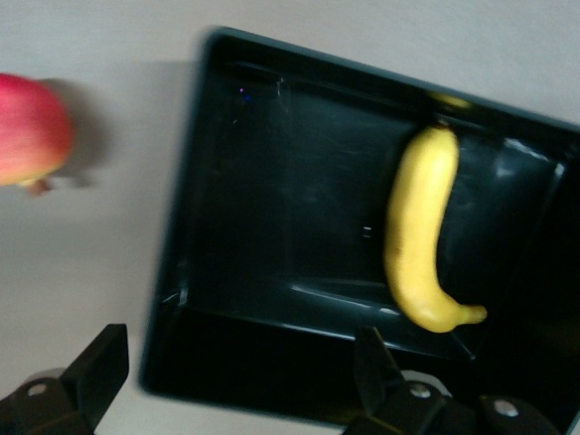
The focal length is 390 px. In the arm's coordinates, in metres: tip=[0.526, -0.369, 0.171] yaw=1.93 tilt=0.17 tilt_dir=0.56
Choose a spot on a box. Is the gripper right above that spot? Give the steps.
Box: at (263, 236)
Where the gripper would land: (246, 221)
Error right in the image ≈ 0.016 m
Error up in the image ≈ -0.015 m
Image right, in the arm's axes = (cos(yaw), sin(yaw)) = (cos(1.93), sin(1.93)) = (-0.352, 0.936)
Image up, in the arm's axes = (-sin(yaw), cos(yaw)) = (-0.936, -0.352)
Move = error right × image right + error up × image up = 0.016 × (-0.352, 0.936) + (-0.015) × (-0.936, -0.352) = (0.008, 0.020) m
Goal = tip + move = (0.526, -0.369) + (0.008, 0.020) = (0.534, -0.349) m
Distance to move = √(0.008² + 0.020²) = 0.022 m
Lined up (within 0.02 m)? 0.022 ≥ 0.02, so no
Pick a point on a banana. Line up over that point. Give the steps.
Banana: at (422, 225)
Where the gripper would land: (246, 221)
Error right in the image ≈ 0.138 m
Error up in the image ≈ 0.005 m
Image right, in the arm's axes = (cos(yaw), sin(yaw)) = (cos(1.93), sin(1.93)) = (-0.352, 0.936)
Image up, in the arm's axes = (-sin(yaw), cos(yaw)) = (-0.936, -0.352)
Move = error right × image right + error up × image up = 0.138 × (-0.352, 0.936) + 0.005 × (-0.936, -0.352) = (-0.053, 0.127) m
Goal = tip + move = (0.526, -0.369) + (-0.053, 0.127) = (0.473, -0.242) m
Distance to move = √((-0.053)² + 0.127²) = 0.138 m
Lined up to begin with (within 0.02 m)? 0.138 ≥ 0.02, so no
